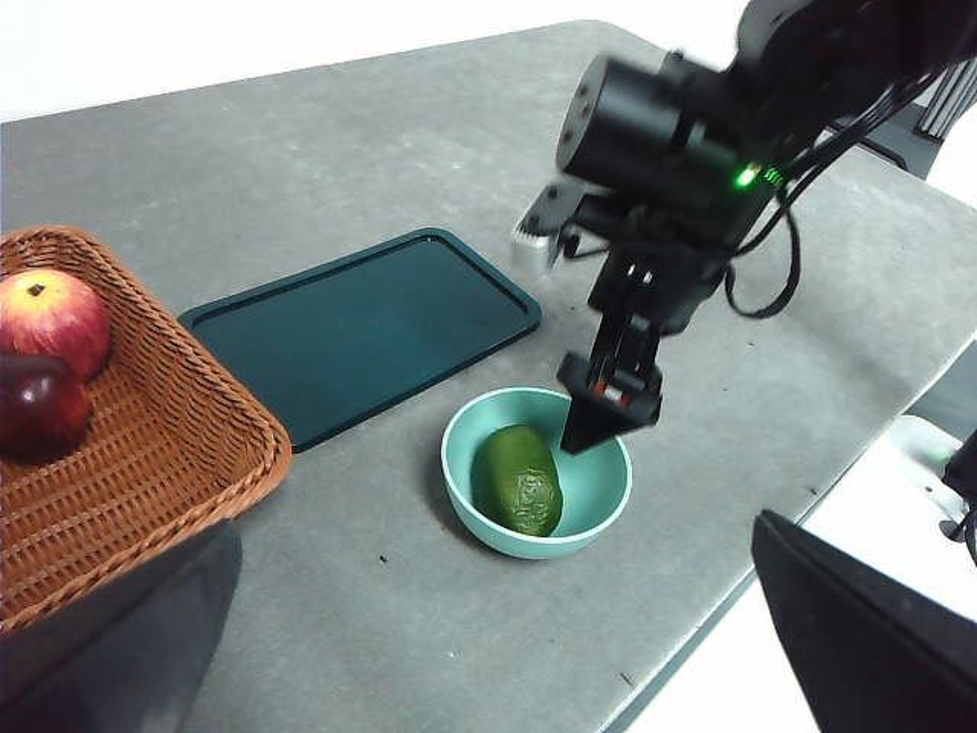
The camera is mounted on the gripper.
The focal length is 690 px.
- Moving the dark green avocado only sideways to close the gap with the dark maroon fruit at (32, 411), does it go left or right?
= left
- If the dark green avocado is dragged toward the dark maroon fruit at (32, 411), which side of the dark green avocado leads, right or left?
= left
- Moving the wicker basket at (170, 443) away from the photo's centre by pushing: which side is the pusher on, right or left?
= right
